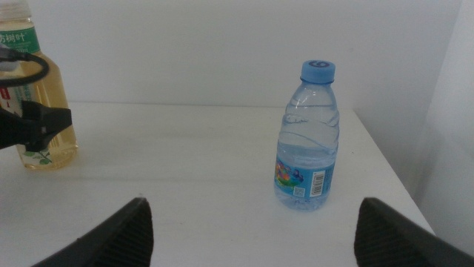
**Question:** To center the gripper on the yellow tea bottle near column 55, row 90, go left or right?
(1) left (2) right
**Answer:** (1)

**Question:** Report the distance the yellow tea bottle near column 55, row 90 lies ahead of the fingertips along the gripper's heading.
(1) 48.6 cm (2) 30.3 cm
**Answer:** (2)

